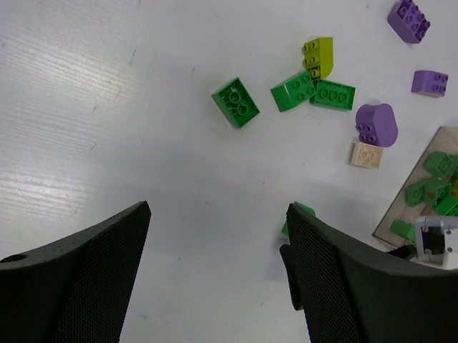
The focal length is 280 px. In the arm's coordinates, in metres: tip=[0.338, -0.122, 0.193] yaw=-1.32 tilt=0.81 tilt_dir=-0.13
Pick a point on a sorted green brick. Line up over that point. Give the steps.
Sorted green brick: pixel (333, 94)
Going straight down, the gripper lands at: (165, 167)
Gap right in the image ≈ 0.220 m
Gap up in the image ≈ 0.091 m
Image right, in the arm's axes = (cos(yaw), sin(yaw)) = (cos(-1.32), sin(-1.32)) = (0.248, -0.969)
Image up, in the arm's axes = (-sin(yaw), cos(yaw)) = (0.969, 0.248)
Move = gap right × image right + gap up × image up = 0.220 × (0.248, -0.969) + 0.091 × (0.969, 0.248) = (0.143, -0.191) m
New position = tip + move = (0.338, -0.122) + (0.143, -0.191) = (0.481, -0.313) m
Length of the move = √(0.143² + (-0.191)²) = 0.239 m
Lined up to begin with (within 0.02 m)? 0.239 ≥ 0.02, so no
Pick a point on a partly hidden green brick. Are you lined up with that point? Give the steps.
Partly hidden green brick: pixel (403, 229)
Going straight down, the gripper lands at: (165, 167)
Gap right in the image ≈ 0.373 m
Gap up in the image ≈ -0.111 m
Image right, in the arm's axes = (cos(yaw), sin(yaw)) = (cos(-1.32), sin(-1.32)) = (0.248, -0.969)
Image up, in the arm's axes = (-sin(yaw), cos(yaw)) = (0.969, 0.248)
Move = gap right × image right + gap up × image up = 0.373 × (0.248, -0.969) + (-0.111) × (0.969, 0.248) = (-0.015, -0.389) m
New position = tip + move = (0.338, -0.122) + (-0.015, -0.389) = (0.323, -0.511) m
Length of the move = √((-0.015)² + (-0.389)²) = 0.389 m
Lined up (within 0.02 m)? 0.389 ≥ 0.02, so no
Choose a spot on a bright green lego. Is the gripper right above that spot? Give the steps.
Bright green lego: pixel (232, 99)
Going straight down, the gripper lands at: (165, 167)
Gap right in the image ≈ 0.074 m
Gap up in the image ≈ 0.076 m
Image right, in the arm's axes = (cos(yaw), sin(yaw)) = (cos(-1.32), sin(-1.32)) = (0.248, -0.969)
Image up, in the arm's axes = (-sin(yaw), cos(yaw)) = (0.969, 0.248)
Move = gap right × image right + gap up × image up = 0.074 × (0.248, -0.969) + 0.076 × (0.969, 0.248) = (0.092, -0.053) m
New position = tip + move = (0.338, -0.122) + (0.092, -0.053) = (0.430, -0.175) m
Length of the move = √(0.092² + (-0.053)²) = 0.106 m
Lined up (within 0.02 m)? 0.106 ≥ 0.02, so no
